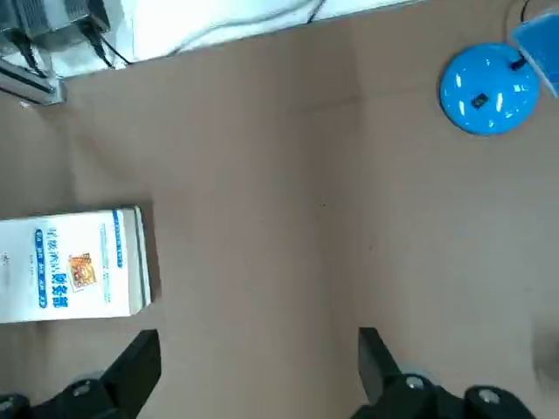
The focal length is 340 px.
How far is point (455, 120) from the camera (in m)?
0.521
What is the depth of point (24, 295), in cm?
54.9
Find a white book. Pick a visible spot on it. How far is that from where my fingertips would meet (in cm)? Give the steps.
Where the fingertips would meet: at (262, 329), depth ≈ 15.6 cm
White book: at (71, 265), depth ≈ 54.0 cm
Forward = object depth - fingertip depth = 54.0 - 15.6 = 38.4 cm
Right of the fingertips ≈ -32.8 cm
Down from the fingertips ≈ 3.4 cm
Total distance = √(forward² + right² + down²) = √(38.4² + (-32.8)² + 3.4²) = 50.6 cm
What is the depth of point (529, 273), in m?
0.519
